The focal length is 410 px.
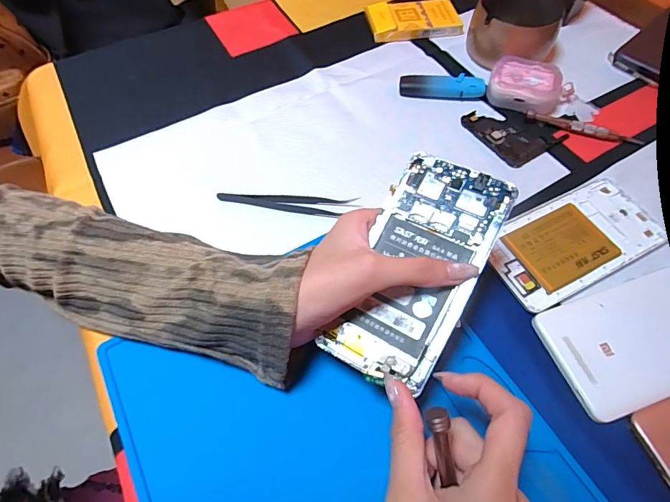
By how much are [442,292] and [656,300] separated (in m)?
0.172

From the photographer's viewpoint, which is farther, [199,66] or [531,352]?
[199,66]

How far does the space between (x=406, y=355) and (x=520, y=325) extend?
104 mm

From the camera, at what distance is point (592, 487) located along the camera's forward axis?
9.35 inches

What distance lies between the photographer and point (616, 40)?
1.483ft

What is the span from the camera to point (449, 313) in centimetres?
23.6

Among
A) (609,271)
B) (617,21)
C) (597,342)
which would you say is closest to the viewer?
(597,342)

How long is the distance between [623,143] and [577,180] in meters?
0.068

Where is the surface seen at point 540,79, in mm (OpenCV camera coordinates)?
(195, -162, 387)

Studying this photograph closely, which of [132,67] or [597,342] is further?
[132,67]

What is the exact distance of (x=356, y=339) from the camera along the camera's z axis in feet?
0.801

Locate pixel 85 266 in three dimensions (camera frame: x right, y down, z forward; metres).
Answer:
(-0.161, 0.010, 0.264)

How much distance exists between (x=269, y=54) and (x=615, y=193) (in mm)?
369

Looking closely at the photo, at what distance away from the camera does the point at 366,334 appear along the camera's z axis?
24.4 centimetres

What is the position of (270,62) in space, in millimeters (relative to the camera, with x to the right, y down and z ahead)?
(-71, -205, 444)

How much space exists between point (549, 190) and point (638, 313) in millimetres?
118

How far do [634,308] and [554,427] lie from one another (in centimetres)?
10.7

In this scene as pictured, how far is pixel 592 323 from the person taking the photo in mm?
280

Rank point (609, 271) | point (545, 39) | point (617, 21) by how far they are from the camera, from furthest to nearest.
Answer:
point (617, 21) → point (545, 39) → point (609, 271)

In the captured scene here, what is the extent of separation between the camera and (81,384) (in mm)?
1045

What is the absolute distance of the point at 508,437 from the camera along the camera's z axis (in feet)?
0.590

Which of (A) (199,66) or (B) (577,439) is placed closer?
(B) (577,439)

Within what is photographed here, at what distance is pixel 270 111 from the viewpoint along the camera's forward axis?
401 millimetres
